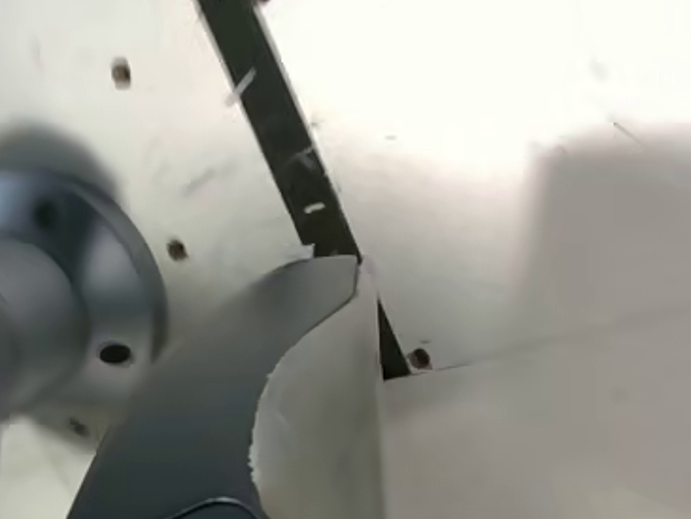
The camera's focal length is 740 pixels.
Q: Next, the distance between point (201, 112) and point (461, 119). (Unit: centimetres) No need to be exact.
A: 9cm
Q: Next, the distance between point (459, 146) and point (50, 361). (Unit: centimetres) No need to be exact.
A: 17cm
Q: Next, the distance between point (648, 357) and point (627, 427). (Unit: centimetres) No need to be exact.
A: 3cm
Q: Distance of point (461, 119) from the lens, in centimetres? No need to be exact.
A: 24cm
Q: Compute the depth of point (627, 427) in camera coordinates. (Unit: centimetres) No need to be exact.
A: 24cm
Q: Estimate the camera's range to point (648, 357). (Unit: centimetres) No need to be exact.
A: 23cm
